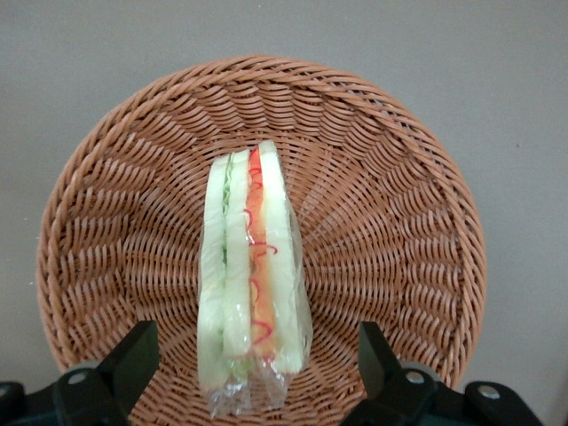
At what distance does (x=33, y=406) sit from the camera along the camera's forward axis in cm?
9.9

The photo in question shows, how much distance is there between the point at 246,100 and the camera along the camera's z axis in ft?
0.739

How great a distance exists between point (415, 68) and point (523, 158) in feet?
0.364

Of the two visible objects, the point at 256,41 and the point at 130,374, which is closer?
the point at 130,374

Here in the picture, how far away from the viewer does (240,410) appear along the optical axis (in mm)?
150

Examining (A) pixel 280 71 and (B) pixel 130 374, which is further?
(A) pixel 280 71

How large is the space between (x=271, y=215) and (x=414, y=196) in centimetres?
11.1

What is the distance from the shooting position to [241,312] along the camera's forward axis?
0.157 meters

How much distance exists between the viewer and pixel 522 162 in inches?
10.64

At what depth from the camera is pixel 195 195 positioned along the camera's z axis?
0.260 metres

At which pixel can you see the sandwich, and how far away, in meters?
(253, 267), 0.168 meters

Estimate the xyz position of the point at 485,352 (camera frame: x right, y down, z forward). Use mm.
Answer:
(168, 114, 289)

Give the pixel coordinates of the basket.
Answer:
(390, 223)

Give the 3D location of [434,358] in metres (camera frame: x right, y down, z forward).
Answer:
(0.102, 0.097, 0.236)

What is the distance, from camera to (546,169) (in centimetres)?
27.1

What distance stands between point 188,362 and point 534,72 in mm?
351

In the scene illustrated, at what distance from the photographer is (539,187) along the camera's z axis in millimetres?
273

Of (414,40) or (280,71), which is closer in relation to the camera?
(280,71)

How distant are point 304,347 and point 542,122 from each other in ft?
0.842
